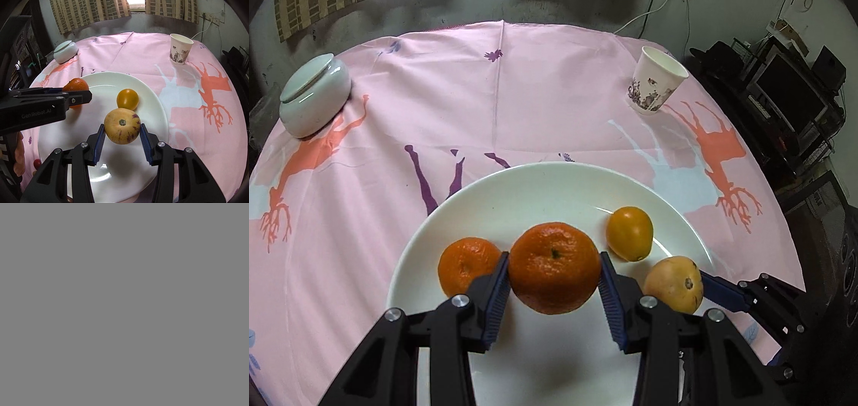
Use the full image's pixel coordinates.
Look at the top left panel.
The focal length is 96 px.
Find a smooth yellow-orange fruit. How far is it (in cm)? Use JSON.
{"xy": [127, 99], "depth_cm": 15.3}
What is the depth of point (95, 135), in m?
0.09
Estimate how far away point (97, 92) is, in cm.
21.1
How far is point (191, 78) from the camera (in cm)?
19.7
